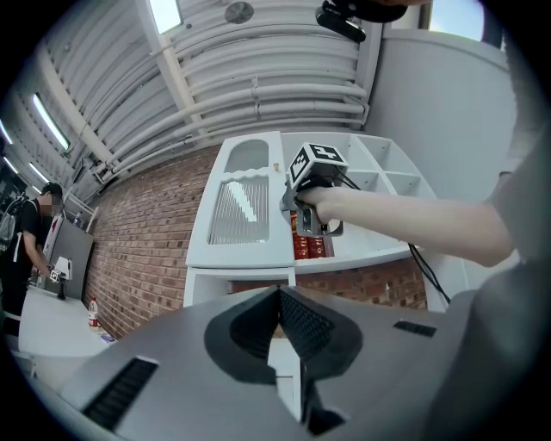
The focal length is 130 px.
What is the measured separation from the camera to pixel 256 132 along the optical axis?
1.144m

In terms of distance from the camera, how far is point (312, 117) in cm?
100.7

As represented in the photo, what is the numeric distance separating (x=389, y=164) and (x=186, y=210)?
1376mm

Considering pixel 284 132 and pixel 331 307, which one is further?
pixel 284 132

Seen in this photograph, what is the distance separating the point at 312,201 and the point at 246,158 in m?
0.400

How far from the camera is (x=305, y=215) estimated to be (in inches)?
9.18

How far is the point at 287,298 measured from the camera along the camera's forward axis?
9.2cm

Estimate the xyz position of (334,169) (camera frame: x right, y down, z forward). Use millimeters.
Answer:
(95, -85, 195)

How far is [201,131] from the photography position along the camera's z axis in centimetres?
106.1

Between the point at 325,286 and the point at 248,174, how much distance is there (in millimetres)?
565

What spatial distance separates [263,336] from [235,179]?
1.487ft

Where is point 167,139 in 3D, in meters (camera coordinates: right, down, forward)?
(-1.160, -0.864, 1.009)

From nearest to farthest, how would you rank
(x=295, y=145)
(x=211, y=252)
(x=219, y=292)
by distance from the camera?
(x=211, y=252), (x=219, y=292), (x=295, y=145)

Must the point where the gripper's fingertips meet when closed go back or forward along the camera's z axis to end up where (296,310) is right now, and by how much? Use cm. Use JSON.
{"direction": "back", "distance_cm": 3.1}

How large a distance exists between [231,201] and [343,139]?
671mm

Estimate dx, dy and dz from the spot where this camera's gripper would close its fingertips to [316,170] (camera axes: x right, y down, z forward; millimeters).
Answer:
(56, -134, 84)

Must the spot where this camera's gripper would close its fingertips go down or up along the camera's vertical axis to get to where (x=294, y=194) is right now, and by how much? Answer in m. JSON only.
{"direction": "up", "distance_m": 0.100}

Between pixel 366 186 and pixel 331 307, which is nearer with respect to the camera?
pixel 331 307

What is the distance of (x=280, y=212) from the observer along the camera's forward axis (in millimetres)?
353

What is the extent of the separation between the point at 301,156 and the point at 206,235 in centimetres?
31.7

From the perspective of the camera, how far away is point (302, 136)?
604 millimetres

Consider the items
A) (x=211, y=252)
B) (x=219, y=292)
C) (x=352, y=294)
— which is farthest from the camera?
(x=352, y=294)

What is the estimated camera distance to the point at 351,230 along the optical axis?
22.47 inches

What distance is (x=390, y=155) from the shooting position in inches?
23.23

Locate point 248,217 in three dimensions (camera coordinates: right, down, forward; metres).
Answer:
(-0.079, -0.009, 0.362)

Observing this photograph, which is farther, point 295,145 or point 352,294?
point 295,145

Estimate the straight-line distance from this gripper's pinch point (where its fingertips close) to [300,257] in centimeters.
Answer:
27.6
